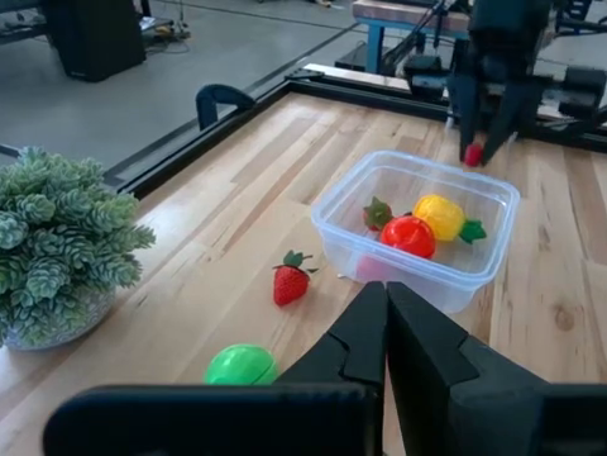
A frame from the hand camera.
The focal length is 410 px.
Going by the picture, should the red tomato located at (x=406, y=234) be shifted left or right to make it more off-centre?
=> Right.
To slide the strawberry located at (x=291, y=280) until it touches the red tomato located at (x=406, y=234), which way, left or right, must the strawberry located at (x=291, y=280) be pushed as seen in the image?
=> Right.
